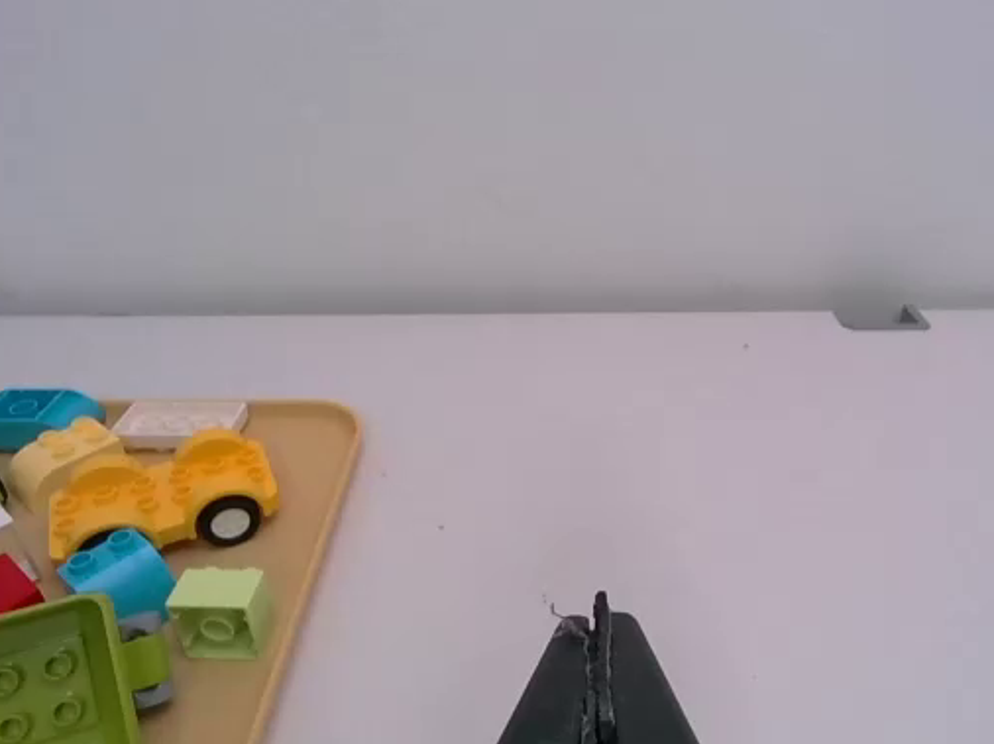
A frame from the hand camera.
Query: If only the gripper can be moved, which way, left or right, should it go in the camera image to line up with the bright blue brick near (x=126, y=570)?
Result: left
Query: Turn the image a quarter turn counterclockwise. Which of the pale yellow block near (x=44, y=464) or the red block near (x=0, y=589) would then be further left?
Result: the pale yellow block
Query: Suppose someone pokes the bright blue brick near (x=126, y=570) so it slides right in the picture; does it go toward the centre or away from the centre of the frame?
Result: toward the centre
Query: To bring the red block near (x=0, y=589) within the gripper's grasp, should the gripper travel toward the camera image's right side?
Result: no
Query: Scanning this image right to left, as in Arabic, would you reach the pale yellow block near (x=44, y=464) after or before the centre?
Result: after
